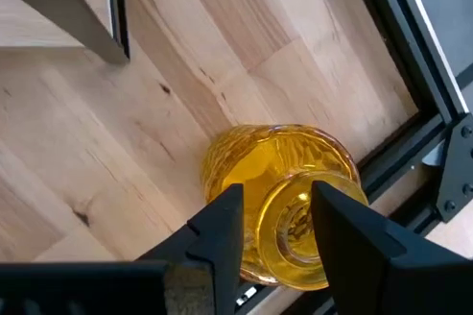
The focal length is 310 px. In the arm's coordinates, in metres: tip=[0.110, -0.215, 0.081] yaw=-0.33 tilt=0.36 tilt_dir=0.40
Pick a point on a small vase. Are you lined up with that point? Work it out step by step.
Small vase: pixel (280, 213)
Where the gripper would land: (279, 194)
Error right in the image ~ 0.000 m
Error up in the image ~ -0.006 m
Image right, in the arm's axes = (cos(yaw), sin(yaw)) = (cos(-0.33), sin(-0.33)) = (0.946, -0.324)
Image up, in the arm's axes = (-sin(yaw), cos(yaw)) = (0.324, 0.946)
Move = error right * image right + error up * image up = 0.000 * (0.946, -0.324) + (-0.006) * (0.324, 0.946) = (-0.002, -0.006) m
Goal = tip + move = (0.110, -0.215) + (-0.002, -0.006) = (0.108, -0.221) m
Length of the move = sqrt((-0.002)**2 + (-0.006)**2) = 0.006 m
Lined up (within 0.02 m)? 0.006 < 0.02, so yes
